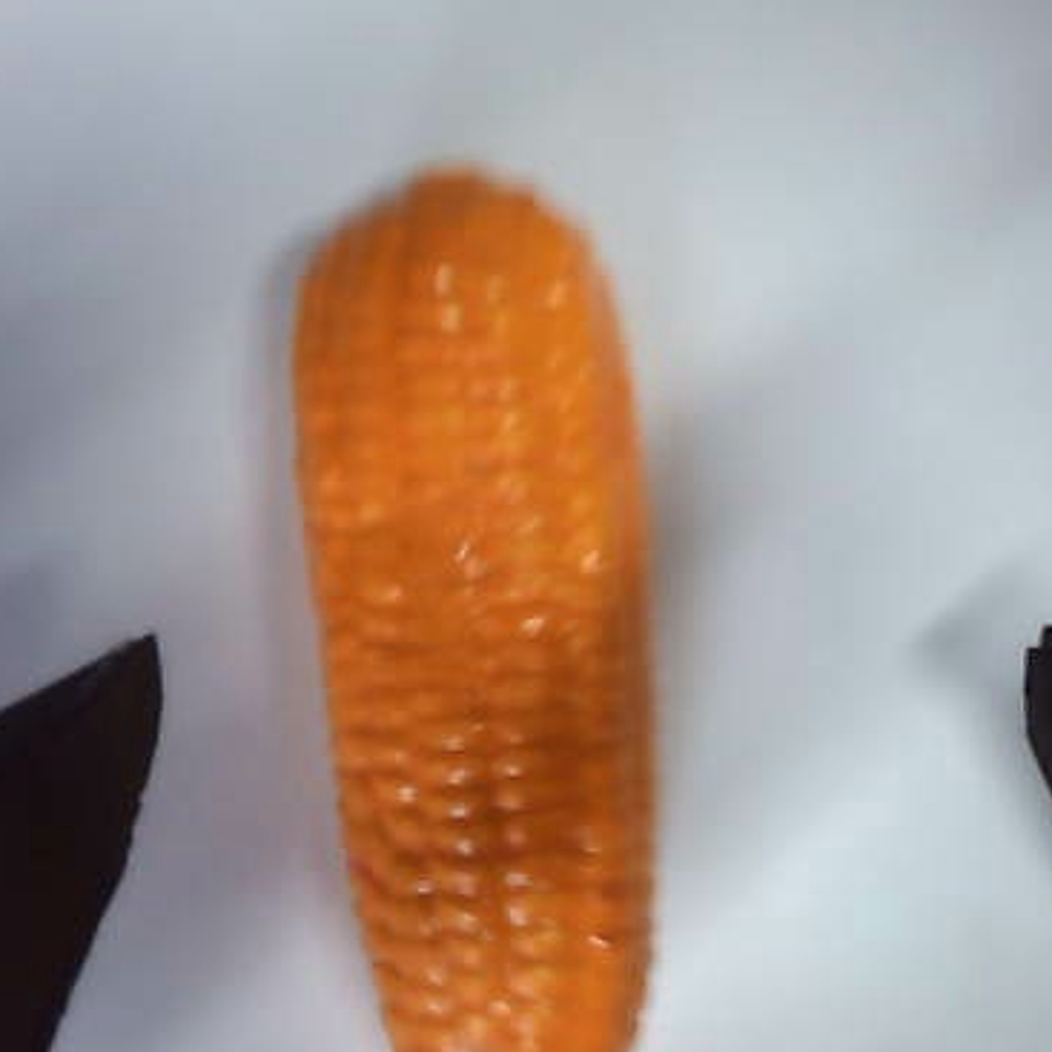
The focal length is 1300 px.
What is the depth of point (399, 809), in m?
0.17
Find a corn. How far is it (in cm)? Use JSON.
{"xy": [460, 382], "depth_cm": 17.4}
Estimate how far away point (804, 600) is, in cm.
22.5
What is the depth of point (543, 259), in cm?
18.3
